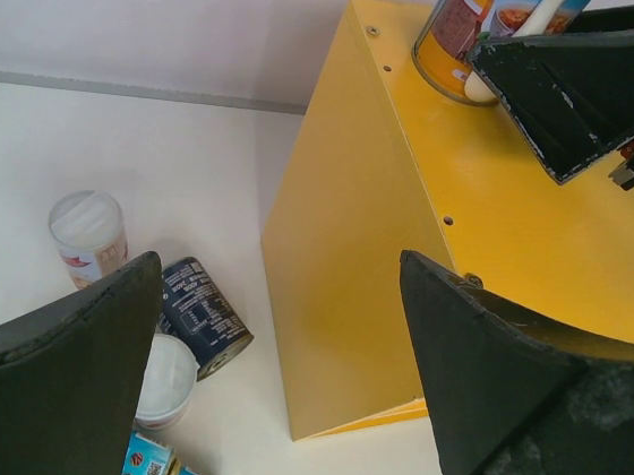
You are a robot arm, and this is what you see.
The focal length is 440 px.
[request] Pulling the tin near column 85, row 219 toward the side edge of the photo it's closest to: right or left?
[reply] left
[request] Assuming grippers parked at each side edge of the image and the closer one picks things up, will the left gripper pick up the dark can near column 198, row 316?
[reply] yes
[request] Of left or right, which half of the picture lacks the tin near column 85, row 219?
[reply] right
